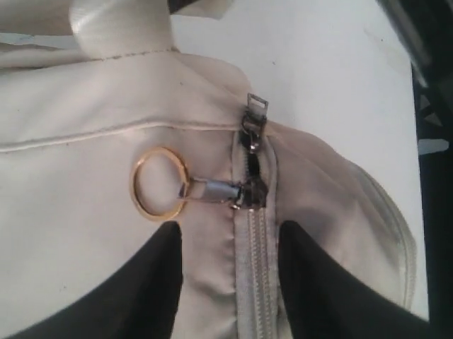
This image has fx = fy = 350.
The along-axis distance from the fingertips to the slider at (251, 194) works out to 2.1 centimeters.
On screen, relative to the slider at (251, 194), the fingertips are lower.
